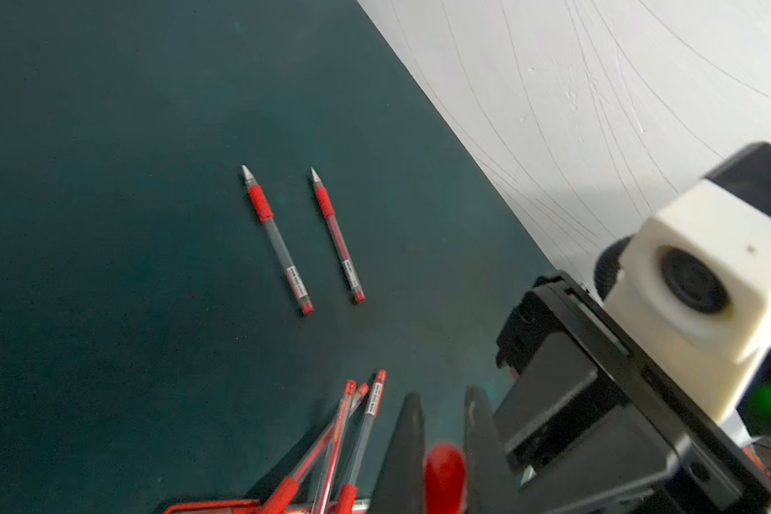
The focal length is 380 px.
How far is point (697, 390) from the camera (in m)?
0.141
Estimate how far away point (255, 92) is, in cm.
40.6
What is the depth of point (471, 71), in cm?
70.1
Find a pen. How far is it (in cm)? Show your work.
Location: (257, 196)
Opposite edges: (243, 165), (309, 313)
Span in pixels = sqrt((309 - 243)^2 + (313 - 165)^2) = 162 px
True span ≈ 13.4 cm
Distance from the camera = focal length * true span / span in pixels = 380 * 13.4 / 162 = 31.4 cm
